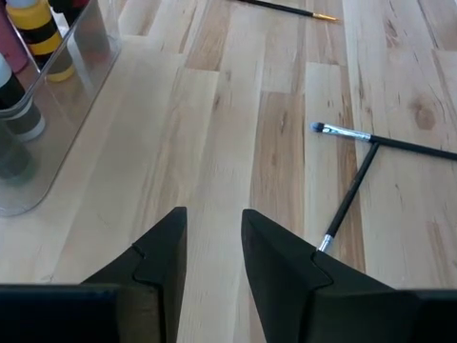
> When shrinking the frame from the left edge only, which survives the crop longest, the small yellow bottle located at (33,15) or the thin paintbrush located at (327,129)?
The thin paintbrush.
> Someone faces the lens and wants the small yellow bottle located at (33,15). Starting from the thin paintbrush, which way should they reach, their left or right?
Right.
